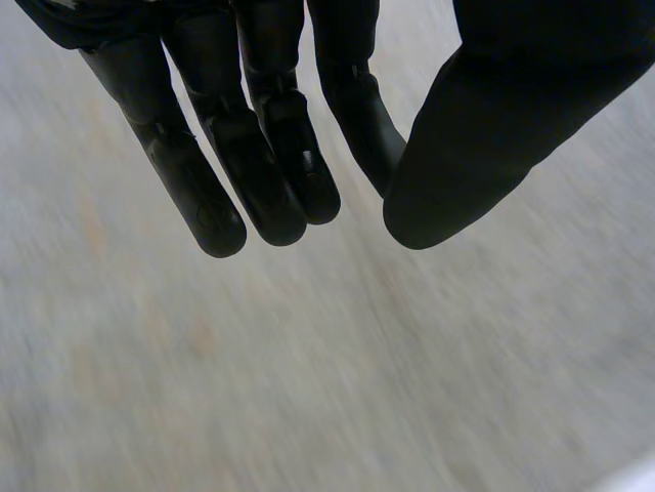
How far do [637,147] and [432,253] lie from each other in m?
0.546

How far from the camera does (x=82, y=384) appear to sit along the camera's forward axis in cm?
48.4

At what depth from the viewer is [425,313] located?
0.613 m

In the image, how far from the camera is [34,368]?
1.566 feet

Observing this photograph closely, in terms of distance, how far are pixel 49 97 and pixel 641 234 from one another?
3.376 ft

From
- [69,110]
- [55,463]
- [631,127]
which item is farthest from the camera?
[631,127]

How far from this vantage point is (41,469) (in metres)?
0.452

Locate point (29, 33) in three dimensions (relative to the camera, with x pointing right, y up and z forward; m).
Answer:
(-0.444, 0.320, 0.592)

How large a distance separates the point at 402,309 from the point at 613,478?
0.408 metres

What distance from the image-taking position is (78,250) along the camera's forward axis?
52.6 centimetres

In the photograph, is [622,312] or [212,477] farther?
[622,312]

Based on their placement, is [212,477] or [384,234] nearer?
[212,477]

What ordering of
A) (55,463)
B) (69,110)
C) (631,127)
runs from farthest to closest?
(631,127)
(69,110)
(55,463)

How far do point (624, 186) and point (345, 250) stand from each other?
59.6cm

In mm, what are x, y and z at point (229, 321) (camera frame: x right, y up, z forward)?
(-134, -97, 545)

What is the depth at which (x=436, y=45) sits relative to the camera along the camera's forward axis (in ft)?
2.587

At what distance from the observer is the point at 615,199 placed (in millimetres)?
768

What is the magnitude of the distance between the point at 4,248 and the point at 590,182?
95.9 cm

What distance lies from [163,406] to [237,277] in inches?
7.39

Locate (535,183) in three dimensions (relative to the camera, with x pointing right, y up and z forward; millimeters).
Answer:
(382, 121, 736)

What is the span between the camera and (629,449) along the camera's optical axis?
622 millimetres

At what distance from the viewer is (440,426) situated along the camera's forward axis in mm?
567

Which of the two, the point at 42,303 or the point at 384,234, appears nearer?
the point at 42,303
